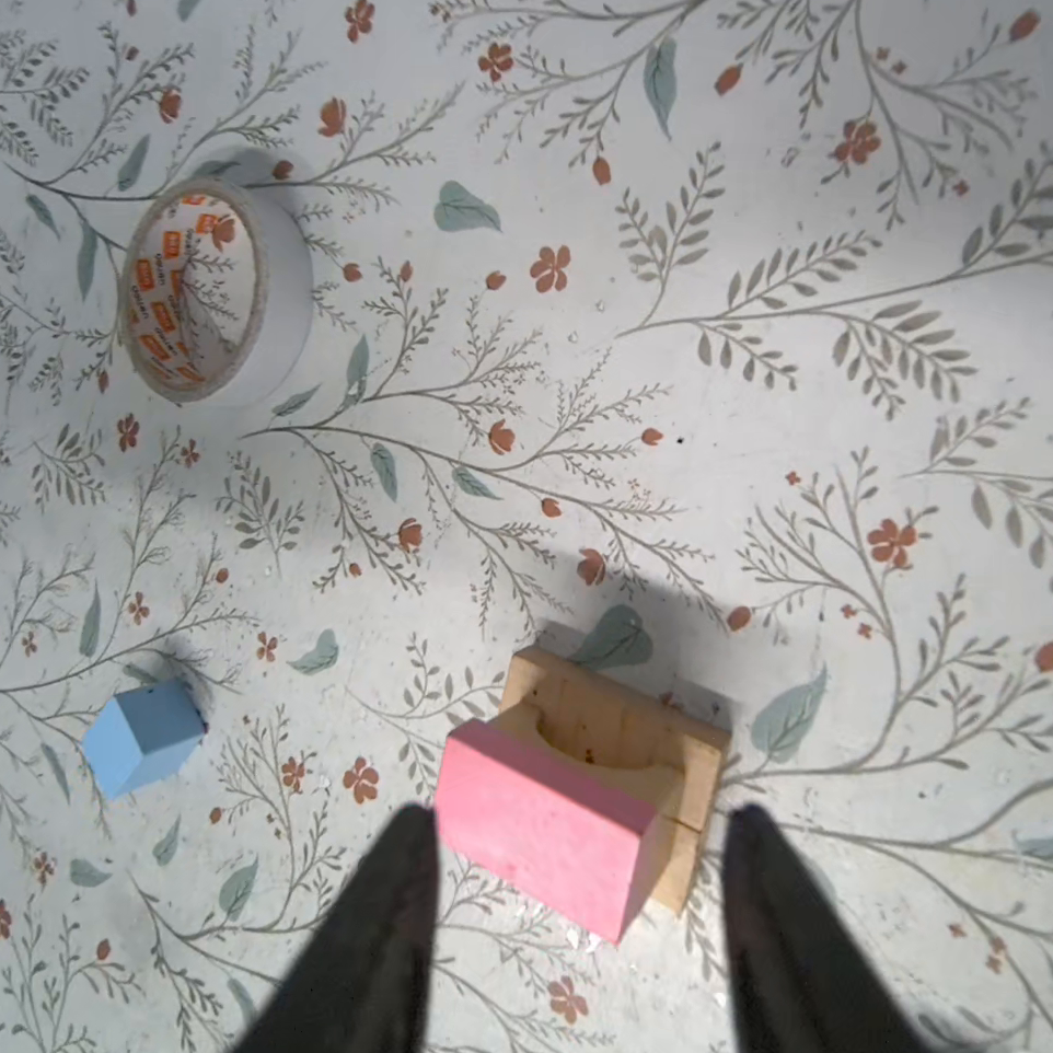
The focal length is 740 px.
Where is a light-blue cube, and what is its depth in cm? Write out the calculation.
Pixel: (150, 726)
Edge pixels: (124, 692), (161, 778)
Size in pixels = sqrt((161 - 124)^2 + (778 - 692)^2) = 94 px
Real size ≈ 3.8 cm
Distance = focal length * real size / size in pixels = 740 * 3.8 / 94 = 29.9 cm
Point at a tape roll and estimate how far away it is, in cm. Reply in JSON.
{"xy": [216, 284], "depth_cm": 33.9}
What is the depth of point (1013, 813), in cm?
20.0
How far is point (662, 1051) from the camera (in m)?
0.24
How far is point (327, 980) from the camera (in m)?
0.07
